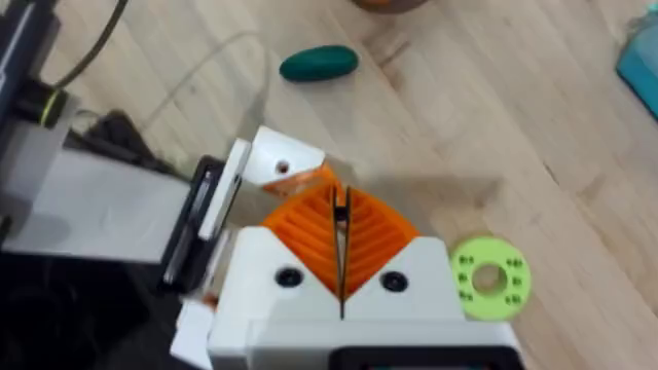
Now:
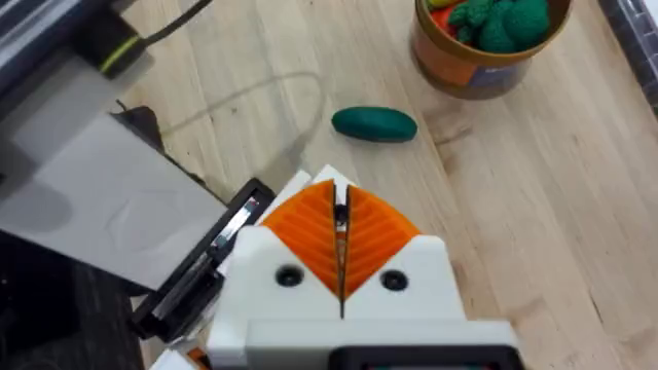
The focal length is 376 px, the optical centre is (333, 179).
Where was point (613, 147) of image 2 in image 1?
[544, 19]
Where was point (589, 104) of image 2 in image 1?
out of view
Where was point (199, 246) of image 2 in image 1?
[180, 219]
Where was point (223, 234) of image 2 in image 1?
[195, 205]
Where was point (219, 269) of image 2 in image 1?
[201, 234]
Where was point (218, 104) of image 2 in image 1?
[177, 87]
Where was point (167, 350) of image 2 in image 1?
[186, 301]
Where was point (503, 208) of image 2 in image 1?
[452, 107]
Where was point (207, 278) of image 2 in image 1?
[196, 241]
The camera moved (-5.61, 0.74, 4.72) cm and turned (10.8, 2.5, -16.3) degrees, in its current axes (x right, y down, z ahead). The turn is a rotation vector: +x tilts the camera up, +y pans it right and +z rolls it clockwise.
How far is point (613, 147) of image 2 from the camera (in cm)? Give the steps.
In image 1: (544, 19)
Lens distortion: small
With the camera's turn undone = (544, 19) rotated by (-10.8, -2.5, 16.3) degrees = (538, 157)
Shift in x = 538 - 613 = -75 px
Pixels from centre = 538 - 333 = 205 px
Depth = (focal length × move right - pixels from centre × move ahead) / shift = (376 × (-5.61) - 205 × 4.72) / (-75) = (-2109.36 - 967.6) / (-75) = -3076.96 / (-75) = 41.0 cm
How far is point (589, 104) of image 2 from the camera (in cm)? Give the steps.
In image 1: out of view, so can't triangulate
Estimated depth ≈ 42.6 cm
